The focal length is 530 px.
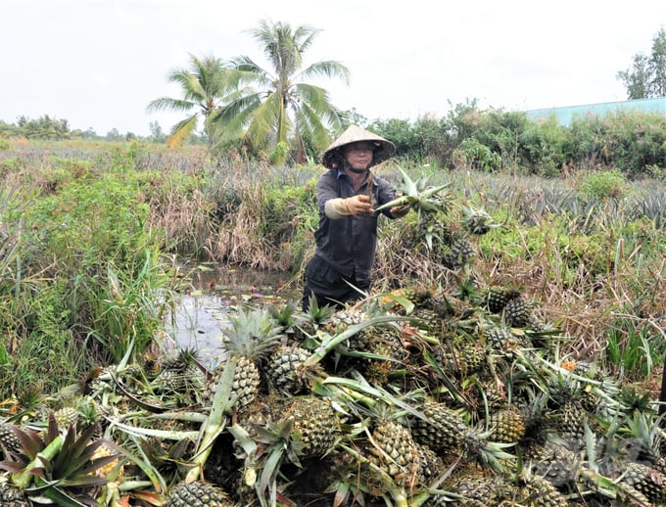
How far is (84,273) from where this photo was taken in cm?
362

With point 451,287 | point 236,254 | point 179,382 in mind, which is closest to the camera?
point 179,382

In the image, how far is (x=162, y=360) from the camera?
205cm

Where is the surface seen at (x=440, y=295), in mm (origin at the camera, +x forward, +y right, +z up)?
(2107, 429, -166)

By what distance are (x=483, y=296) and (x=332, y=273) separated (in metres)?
1.60

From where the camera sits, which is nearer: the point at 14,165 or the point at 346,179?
the point at 346,179

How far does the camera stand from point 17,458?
1316mm

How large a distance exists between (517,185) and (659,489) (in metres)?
5.79

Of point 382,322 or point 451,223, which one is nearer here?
point 382,322

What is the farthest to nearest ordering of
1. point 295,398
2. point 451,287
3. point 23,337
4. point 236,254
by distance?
1. point 236,254
2. point 23,337
3. point 451,287
4. point 295,398

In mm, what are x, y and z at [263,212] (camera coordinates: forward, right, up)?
(8703, -1140, 671)

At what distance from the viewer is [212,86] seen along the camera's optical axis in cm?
2405

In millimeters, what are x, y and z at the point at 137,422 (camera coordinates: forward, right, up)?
(1650, -612, -529)

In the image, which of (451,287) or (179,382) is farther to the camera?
(451,287)

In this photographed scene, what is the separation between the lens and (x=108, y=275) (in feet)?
11.7

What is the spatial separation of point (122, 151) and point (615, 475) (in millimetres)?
13678

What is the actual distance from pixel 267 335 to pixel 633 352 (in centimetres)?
232

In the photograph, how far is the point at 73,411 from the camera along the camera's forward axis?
1.62 metres

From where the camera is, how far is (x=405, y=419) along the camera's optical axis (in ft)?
5.29

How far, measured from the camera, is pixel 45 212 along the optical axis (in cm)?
382

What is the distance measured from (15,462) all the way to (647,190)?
331 inches

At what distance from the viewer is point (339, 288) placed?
3.80m

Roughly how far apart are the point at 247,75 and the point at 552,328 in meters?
18.3
